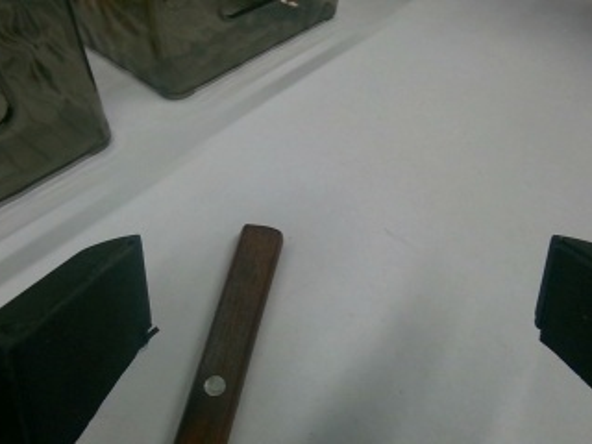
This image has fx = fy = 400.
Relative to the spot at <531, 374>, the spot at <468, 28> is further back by 164 mm.
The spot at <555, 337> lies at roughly 81 mm from the camera.
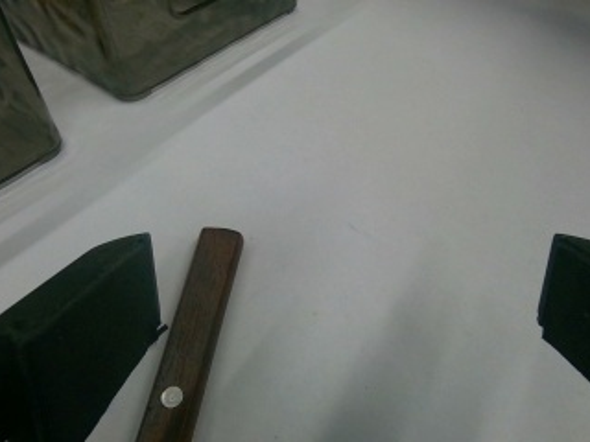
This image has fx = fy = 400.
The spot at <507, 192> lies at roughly 189 mm from the camera.
